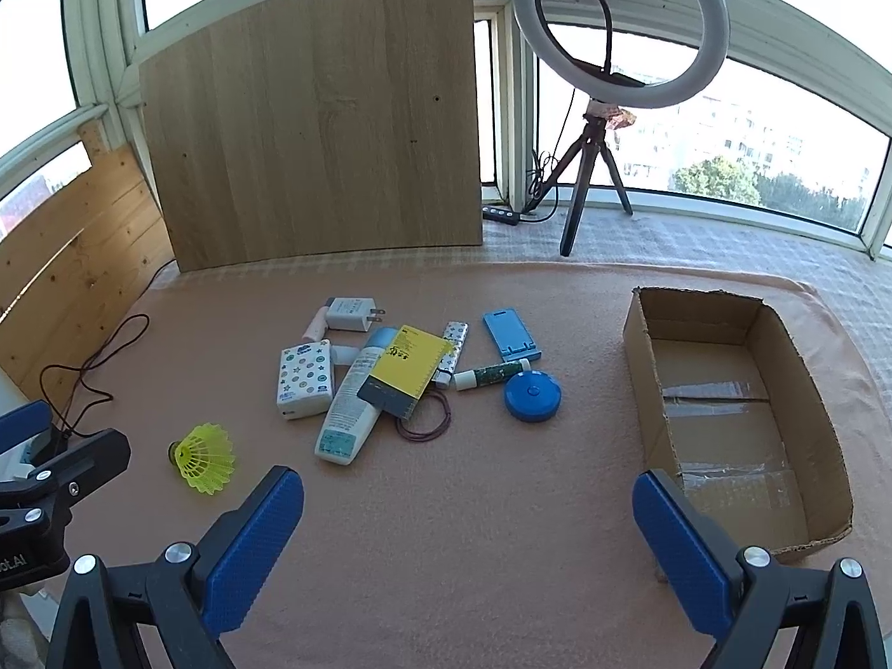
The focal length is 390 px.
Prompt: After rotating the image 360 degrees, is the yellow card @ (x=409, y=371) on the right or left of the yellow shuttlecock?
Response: right

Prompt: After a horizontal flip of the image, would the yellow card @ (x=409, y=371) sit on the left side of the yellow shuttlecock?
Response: yes

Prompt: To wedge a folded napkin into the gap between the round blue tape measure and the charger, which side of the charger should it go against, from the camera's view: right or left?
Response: right

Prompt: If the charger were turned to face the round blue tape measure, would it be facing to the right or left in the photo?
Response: right

